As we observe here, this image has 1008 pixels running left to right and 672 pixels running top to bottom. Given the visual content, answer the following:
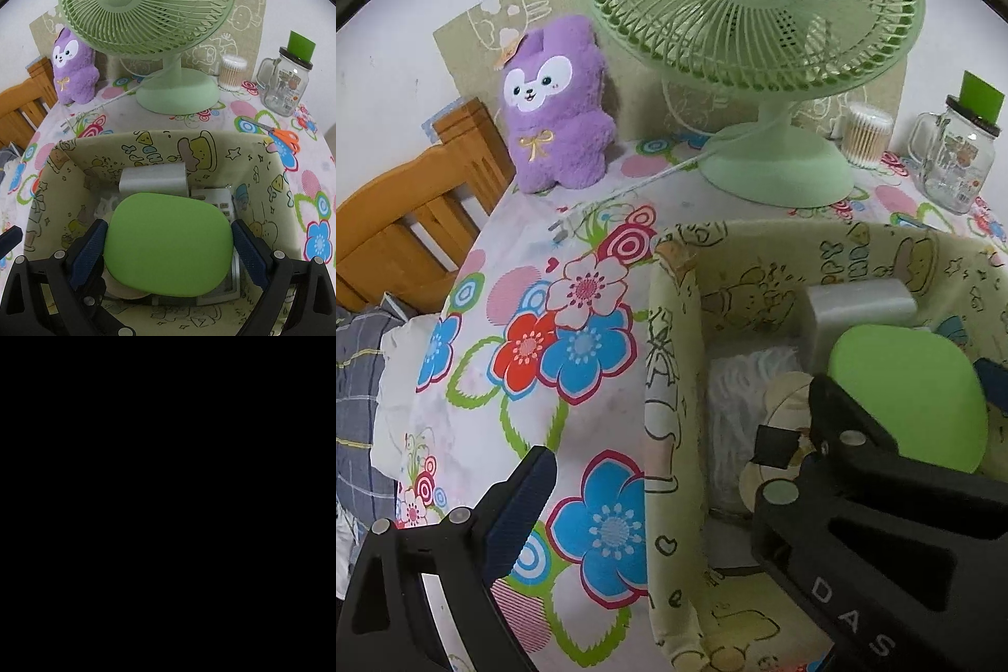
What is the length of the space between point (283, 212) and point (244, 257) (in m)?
0.041

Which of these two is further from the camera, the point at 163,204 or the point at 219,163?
the point at 219,163

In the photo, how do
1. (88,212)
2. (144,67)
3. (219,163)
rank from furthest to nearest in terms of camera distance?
(144,67) → (88,212) → (219,163)

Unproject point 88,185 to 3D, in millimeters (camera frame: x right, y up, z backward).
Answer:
(-90, -18, -163)

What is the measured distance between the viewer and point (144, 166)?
138 millimetres

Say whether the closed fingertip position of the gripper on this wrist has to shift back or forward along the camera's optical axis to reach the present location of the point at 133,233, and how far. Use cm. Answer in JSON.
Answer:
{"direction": "back", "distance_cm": 2.8}

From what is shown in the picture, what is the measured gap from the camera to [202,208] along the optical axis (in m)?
0.110

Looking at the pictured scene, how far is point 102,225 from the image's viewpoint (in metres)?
0.099

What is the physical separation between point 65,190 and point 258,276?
0.546 feet

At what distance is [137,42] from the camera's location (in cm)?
14.2

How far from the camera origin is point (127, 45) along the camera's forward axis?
146 millimetres

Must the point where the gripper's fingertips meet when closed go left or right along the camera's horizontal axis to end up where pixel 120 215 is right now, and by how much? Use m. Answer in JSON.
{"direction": "left", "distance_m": 0.036}

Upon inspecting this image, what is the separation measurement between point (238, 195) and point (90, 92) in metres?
0.368

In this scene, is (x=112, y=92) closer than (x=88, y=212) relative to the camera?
No

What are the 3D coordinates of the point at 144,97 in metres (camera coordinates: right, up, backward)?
(-0.045, 0.139, -0.289)

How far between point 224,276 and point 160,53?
0.803ft

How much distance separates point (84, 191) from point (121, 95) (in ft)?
0.797

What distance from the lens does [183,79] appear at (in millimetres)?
291

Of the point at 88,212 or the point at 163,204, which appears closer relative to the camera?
the point at 163,204

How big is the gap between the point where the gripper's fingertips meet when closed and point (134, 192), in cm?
3.8

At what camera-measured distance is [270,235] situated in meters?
0.093

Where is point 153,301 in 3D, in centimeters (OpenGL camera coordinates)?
(-1.5, -13.3, -11.8)

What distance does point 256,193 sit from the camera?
0.123 metres

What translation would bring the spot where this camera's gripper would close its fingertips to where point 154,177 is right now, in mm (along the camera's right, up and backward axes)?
(-13, 36, -1)

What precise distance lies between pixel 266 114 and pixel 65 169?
0.346 meters

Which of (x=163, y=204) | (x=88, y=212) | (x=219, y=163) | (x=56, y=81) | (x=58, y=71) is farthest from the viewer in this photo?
(x=56, y=81)

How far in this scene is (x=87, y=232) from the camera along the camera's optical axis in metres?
0.087
